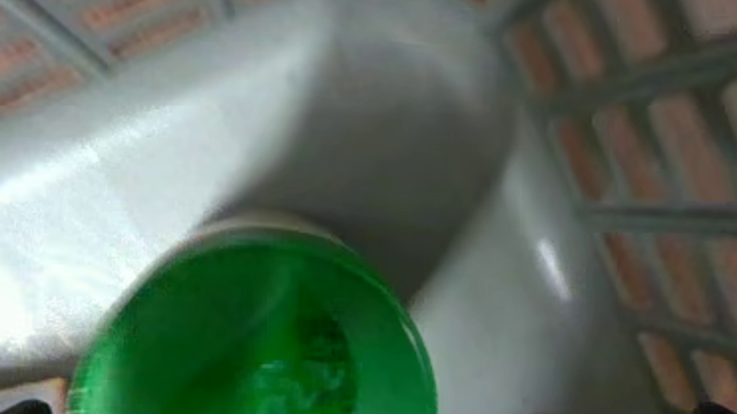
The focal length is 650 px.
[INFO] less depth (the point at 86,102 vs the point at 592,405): The point at 86,102.
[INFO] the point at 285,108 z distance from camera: 197 mm.
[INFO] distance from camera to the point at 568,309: 211 mm.
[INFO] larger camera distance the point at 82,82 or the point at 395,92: The point at 395,92.
